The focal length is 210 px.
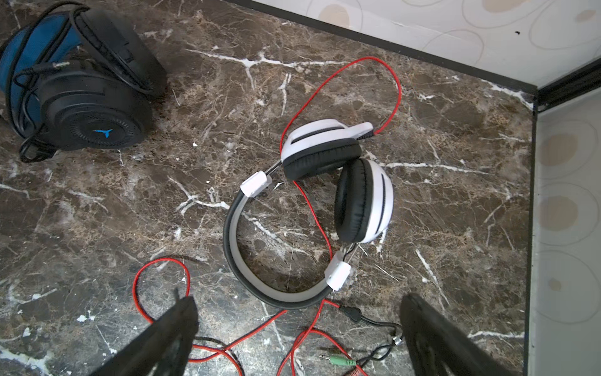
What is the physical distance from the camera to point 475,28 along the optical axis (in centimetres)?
34.1

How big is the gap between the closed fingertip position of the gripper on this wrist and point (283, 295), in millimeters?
201

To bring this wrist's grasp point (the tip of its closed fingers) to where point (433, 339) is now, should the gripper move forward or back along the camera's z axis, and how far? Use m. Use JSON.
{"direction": "back", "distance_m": 0.021}

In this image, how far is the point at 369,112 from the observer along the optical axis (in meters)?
0.34

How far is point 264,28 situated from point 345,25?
14.9 centimetres

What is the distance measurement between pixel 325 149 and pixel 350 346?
252 millimetres

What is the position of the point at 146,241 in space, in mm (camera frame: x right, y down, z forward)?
(-210, 72, 288)

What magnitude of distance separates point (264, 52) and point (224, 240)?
0.28 m

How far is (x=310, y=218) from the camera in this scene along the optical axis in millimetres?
310

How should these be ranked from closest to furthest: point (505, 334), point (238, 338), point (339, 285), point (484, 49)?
point (339, 285)
point (238, 338)
point (505, 334)
point (484, 49)

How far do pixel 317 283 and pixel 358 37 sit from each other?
0.39m

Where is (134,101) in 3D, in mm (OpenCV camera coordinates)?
(-198, -94, 252)

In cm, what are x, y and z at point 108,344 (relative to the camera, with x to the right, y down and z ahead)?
(-24.3, 18.8, 26.6)

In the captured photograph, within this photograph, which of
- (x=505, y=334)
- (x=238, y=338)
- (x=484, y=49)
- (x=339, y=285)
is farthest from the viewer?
(x=484, y=49)

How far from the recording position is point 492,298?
0.31 m

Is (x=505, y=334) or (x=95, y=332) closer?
(x=95, y=332)

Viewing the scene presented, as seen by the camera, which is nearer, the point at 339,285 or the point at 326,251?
the point at 339,285

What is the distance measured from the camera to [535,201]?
389 millimetres

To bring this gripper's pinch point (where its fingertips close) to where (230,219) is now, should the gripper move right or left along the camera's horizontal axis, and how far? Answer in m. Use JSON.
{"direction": "left", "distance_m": 0.089}

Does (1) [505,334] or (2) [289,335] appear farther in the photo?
(1) [505,334]

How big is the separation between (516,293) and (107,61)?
1.993 feet

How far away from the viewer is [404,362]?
0.948 feet

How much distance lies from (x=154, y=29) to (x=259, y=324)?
0.45 metres

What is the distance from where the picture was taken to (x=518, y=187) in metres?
0.34

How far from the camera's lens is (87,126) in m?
0.24

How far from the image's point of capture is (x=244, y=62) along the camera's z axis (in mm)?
341

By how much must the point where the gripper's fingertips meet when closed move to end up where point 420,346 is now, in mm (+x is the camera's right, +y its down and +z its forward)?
(48, 8, -13)
